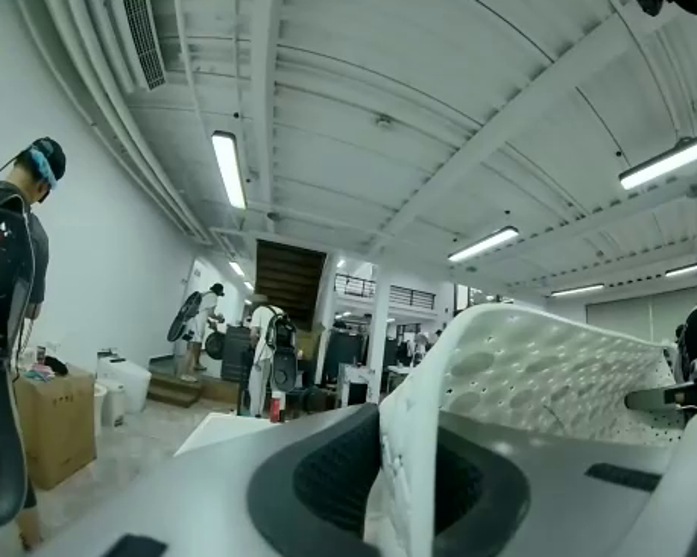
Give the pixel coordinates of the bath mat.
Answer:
(553, 375)

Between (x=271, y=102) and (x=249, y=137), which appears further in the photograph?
(x=249, y=137)

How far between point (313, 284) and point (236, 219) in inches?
75.65

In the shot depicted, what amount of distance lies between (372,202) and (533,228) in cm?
214.8

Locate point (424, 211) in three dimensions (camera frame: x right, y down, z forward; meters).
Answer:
(0.944, -0.857, 2.747)

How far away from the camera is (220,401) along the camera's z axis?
111.58 inches

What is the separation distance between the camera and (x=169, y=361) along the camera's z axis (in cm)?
337.9

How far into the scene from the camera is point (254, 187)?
2.684 metres

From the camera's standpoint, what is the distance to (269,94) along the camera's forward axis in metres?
1.391

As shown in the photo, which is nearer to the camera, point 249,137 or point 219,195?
point 249,137

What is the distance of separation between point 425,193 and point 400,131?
2.446ft

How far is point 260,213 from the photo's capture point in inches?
130.63

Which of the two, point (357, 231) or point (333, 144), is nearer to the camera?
point (333, 144)

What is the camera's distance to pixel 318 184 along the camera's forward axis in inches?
100.63

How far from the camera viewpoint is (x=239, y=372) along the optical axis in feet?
10.127

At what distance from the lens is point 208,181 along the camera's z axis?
2621 mm

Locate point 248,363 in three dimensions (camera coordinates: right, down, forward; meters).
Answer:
(-1.257, 1.034, 2.641)

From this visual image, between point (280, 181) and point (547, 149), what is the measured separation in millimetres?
2696
